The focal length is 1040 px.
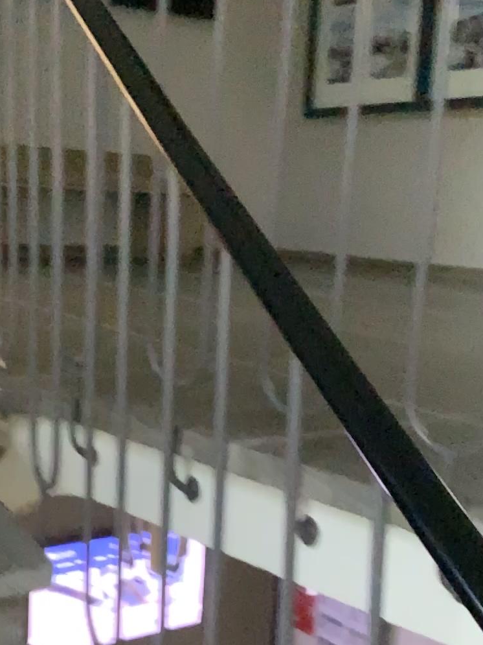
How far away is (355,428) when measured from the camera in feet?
2.79

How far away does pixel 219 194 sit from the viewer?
3.54ft

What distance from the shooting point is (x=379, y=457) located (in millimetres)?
805

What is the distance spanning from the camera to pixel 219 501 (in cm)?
127

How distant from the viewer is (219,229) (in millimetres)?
1081

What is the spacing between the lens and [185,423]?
2.06 m

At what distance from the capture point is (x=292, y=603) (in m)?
0.99

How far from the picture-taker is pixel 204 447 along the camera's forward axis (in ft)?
6.31

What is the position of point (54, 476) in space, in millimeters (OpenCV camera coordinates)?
(-360, 296, 1968)

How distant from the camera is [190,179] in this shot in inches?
41.9
